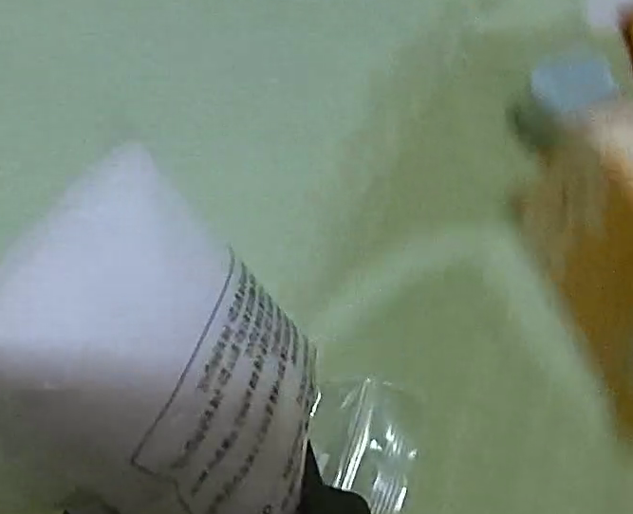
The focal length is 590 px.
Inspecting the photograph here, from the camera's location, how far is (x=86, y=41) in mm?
161

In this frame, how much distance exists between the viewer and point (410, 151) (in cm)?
16.4

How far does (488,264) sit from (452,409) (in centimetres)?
4.1

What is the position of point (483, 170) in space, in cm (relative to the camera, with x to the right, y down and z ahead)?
(5.0, -2.6, 16.7)

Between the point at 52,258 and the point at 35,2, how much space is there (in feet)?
0.472

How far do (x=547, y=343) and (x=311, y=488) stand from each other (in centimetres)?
8.1

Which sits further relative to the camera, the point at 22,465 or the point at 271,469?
the point at 271,469

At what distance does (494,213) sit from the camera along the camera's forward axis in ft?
0.529

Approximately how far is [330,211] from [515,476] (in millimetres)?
82

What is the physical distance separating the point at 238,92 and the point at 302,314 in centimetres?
6.8

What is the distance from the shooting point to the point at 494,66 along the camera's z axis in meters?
0.186

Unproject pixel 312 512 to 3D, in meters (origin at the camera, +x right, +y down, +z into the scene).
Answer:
(0.000, 0.043, 0.092)

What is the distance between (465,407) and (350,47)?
11.2 cm

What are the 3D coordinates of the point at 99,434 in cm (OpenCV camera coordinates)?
(-2.6, 2.1, 6.4)

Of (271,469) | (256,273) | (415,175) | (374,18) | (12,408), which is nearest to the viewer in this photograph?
(12,408)

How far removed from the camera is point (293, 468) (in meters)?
0.091

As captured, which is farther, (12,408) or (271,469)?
(271,469)

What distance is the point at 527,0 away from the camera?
20.6 centimetres

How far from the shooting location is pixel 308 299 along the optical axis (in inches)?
5.51

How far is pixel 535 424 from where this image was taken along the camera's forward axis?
0.450 feet

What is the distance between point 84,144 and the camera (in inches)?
5.76

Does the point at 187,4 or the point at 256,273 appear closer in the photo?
the point at 256,273

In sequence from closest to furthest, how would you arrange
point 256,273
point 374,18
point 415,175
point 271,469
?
point 271,469
point 256,273
point 415,175
point 374,18
